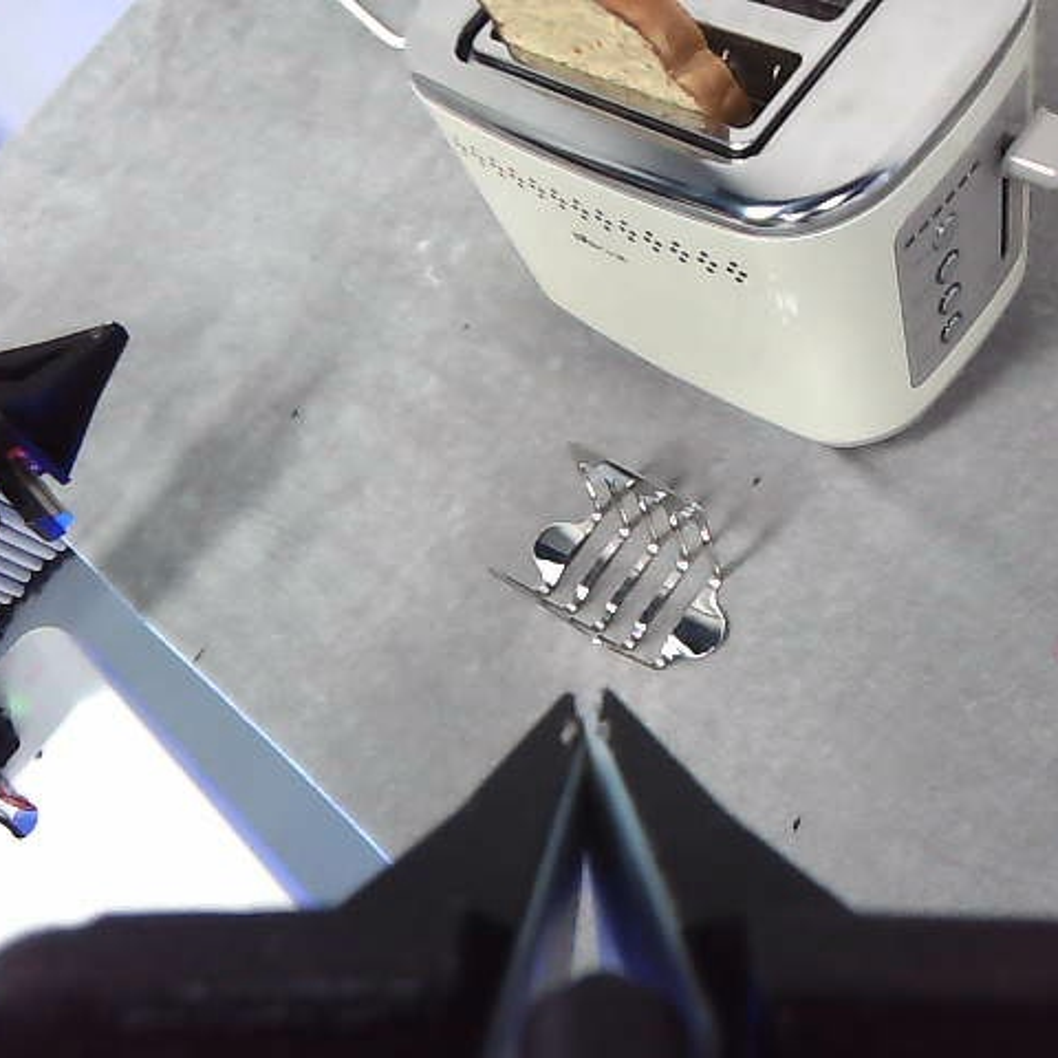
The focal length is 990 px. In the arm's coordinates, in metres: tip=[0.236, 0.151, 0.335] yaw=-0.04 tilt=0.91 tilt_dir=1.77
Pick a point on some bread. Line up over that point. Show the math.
Bread: at (642, 45)
Where the gripper would land: (818, 978)
Error right in the image ≈ -0.012 m
Error up in the image ≈ 0.279 m
Image right, in the arm's axes = (cos(yaw), sin(yaw)) = (cos(-0.04), sin(-0.04)) = (0.999, -0.040)
Image up, in the arm's axes = (-sin(yaw), cos(yaw)) = (0.040, 0.999)
Move = error right × image right + error up × image up = -0.012 × (0.999, -0.040) + 0.279 × (0.040, 0.999) = (-0.001, 0.279) m
New position = tip + move = (0.236, 0.151) + (-0.001, 0.279) = (0.235, 0.430) m
Length of the move = √((-0.001)² + 0.279²) = 0.279 m
Lined up before the move (within 0.02 m)? 0.279 ≥ 0.02, so no
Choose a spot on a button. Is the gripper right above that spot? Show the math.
Button: at (946, 230)
Where the gripper would land: (818, 978)
Error right in the image ≈ 0.083 m
Error up in the image ≈ 0.238 m
Image right, in the arm's axes = (cos(yaw), sin(yaw)) = (cos(-0.04), sin(-0.04)) = (0.999, -0.040)
Image up, in the arm's axes = (-sin(yaw), cos(yaw)) = (0.040, 0.999)
Move = error right × image right + error up × image up = 0.083 × (0.999, -0.040) + 0.238 × (0.040, 0.999) = (0.092, 0.234) m
New position = tip + move = (0.236, 0.151) + (0.092, 0.234) = (0.328, 0.385) m
Length of the move = √(0.092² + 0.234²) = 0.251 m
Lined up (within 0.02 m)? 0.251 ≥ 0.02, so no
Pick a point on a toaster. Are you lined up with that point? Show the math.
Toaster: at (814, 258)
Where the gripper would land: (818, 978)
Error right in the image ≈ 0.036 m
Error up in the image ≈ 0.212 m
Image right, in the arm's axes = (cos(yaw), sin(yaw)) = (cos(-0.04), sin(-0.04)) = (0.999, -0.040)
Image up, in the arm's axes = (-sin(yaw), cos(yaw)) = (0.040, 0.999)
Move = error right × image right + error up × image up = 0.036 × (0.999, -0.040) + 0.212 × (0.040, 0.999) = (0.044, 0.210) m
New position = tip + move = (0.236, 0.151) + (0.044, 0.210) = (0.280, 0.361) m
Length of the move = √(0.044² + 0.210²) = 0.215 m
Lined up (within 0.02 m)? 0.215 ≥ 0.02, so no
